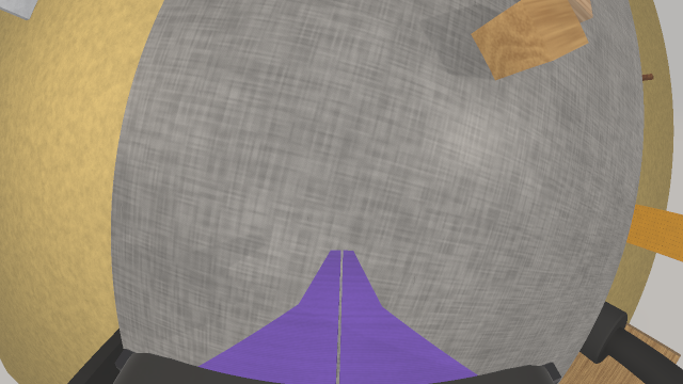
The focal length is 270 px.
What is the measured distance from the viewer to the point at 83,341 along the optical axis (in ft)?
3.39

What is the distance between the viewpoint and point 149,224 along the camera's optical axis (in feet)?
0.44

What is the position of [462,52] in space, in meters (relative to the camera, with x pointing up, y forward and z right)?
(0.089, 0.142, 0.078)

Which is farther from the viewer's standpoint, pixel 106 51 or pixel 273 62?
pixel 106 51

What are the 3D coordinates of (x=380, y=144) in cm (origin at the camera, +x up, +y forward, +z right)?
(2.6, 14.4, 2.2)

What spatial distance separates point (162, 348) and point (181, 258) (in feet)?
0.29

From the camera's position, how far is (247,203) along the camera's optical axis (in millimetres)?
140

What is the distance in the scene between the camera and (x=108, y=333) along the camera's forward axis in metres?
1.05

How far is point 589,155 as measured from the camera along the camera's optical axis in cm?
16.6

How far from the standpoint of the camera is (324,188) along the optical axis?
0.473 feet

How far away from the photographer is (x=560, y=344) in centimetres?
19.7

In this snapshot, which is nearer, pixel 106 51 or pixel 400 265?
pixel 400 265

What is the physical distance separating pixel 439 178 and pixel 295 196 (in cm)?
8.4

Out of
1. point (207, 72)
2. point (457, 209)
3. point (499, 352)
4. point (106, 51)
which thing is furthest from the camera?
point (106, 51)

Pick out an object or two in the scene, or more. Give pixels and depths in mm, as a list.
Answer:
- block (528, 35): 99 mm

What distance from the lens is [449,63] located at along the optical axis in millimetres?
142

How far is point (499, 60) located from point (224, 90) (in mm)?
166

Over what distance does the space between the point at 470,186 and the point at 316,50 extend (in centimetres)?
12.3
